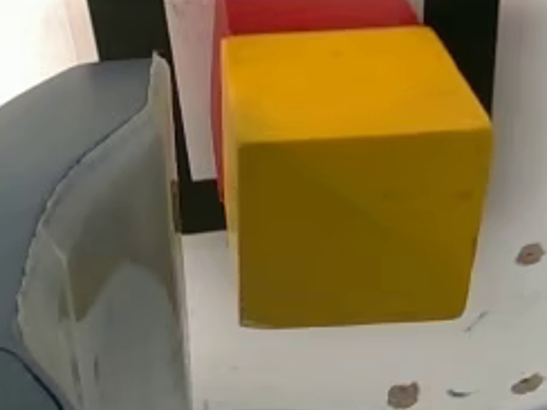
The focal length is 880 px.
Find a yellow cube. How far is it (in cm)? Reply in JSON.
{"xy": [373, 191], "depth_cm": 14.0}
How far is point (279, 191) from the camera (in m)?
0.140
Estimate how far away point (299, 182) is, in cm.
13.9
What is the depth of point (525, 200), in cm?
24.0
